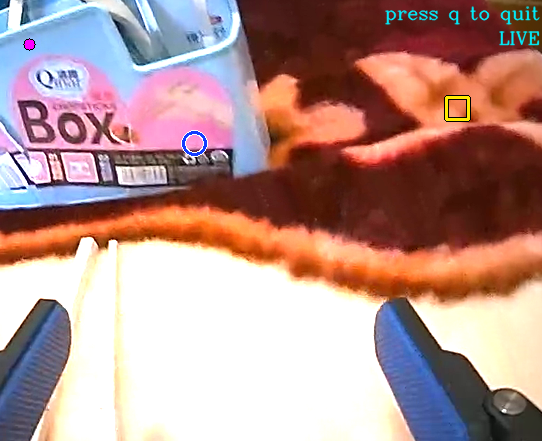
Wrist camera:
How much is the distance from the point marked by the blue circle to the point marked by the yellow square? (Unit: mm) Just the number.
151
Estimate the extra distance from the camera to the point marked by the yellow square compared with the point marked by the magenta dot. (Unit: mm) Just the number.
71
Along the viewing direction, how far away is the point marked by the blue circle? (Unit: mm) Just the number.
229
